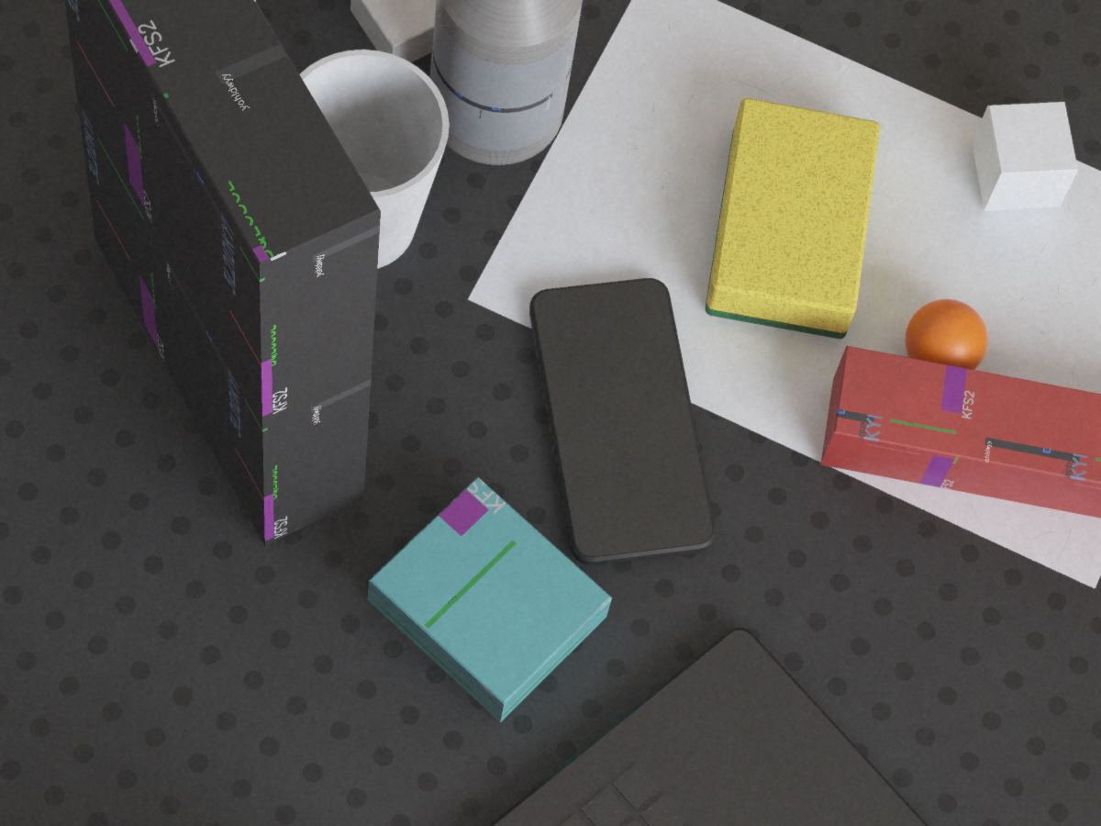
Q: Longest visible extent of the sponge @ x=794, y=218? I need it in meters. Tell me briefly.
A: Measured end to end, the sponge @ x=794, y=218 is approximately 0.11m.
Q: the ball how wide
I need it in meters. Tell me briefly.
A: To grasp the ball, the gripper must open about 0.04m.
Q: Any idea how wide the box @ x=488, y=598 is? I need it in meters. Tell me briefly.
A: Width-wise, the box @ x=488, y=598 comes in at 0.09m.
